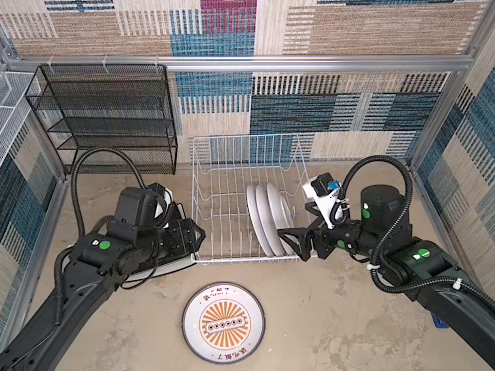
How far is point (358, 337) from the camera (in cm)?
87.2
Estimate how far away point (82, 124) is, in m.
1.131
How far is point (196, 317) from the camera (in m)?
0.895
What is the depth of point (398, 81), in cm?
104.0
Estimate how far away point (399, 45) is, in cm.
95.6
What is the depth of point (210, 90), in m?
1.051
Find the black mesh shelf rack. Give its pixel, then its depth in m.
(100, 119), 1.117 m
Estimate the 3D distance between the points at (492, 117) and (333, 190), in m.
0.569
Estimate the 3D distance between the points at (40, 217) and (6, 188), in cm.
19.5
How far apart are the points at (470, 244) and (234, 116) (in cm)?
74.9
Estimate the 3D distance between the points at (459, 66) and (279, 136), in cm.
50.6
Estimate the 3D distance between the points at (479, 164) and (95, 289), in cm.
97.5
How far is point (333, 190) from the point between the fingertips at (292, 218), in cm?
13.6
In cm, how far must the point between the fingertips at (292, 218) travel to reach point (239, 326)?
31.3
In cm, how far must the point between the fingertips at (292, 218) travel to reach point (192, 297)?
34.7
